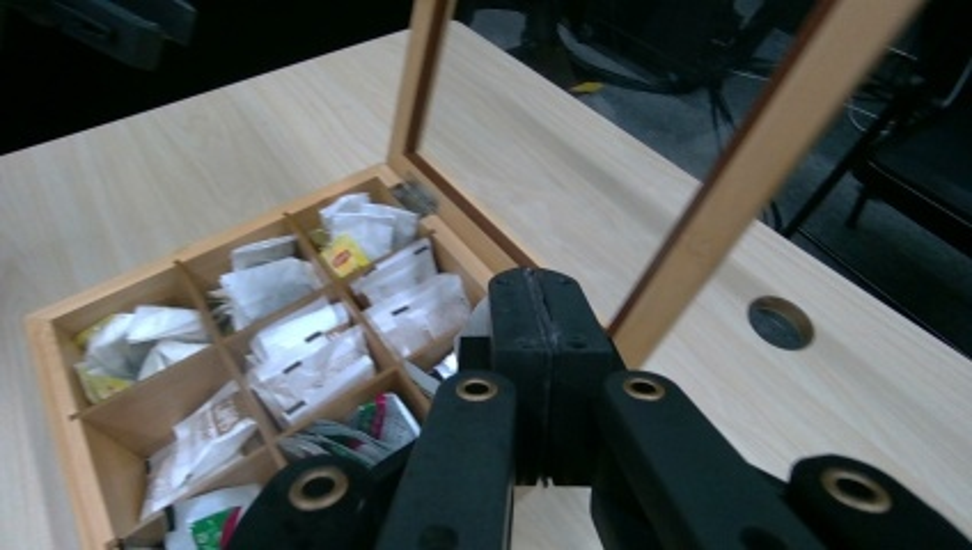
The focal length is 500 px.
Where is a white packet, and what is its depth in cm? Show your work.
Pixel: (159, 321)
Endpoints: (131, 324), (202, 324)
Span in pixels = 202 − 131 = 71 px
Actual span ≈ 4.2 cm
Depth = focal length × actual span ÷ span in pixels = 500 × 4.2 ÷ 71 = 29.6 cm
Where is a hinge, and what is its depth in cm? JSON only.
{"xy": [416, 200], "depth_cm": 34.0}
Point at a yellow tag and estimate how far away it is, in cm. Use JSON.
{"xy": [342, 255], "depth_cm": 32.3}
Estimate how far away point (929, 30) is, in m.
1.670
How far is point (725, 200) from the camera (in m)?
0.192
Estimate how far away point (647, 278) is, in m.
0.228
